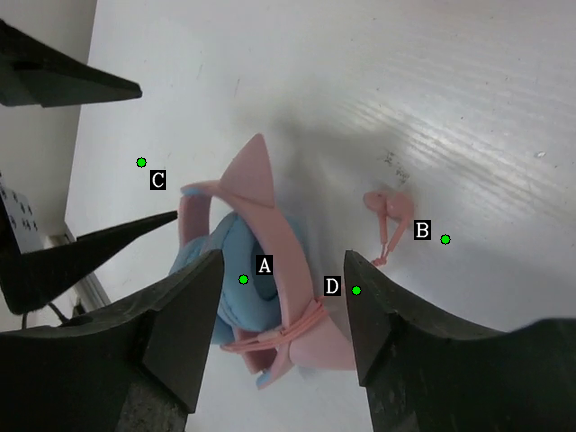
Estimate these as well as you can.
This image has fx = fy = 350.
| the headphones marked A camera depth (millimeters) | 229 |
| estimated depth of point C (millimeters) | 449 |
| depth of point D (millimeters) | 119 |
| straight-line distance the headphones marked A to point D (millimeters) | 124 |
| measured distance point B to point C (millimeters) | 382 |
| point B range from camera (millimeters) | 208 |
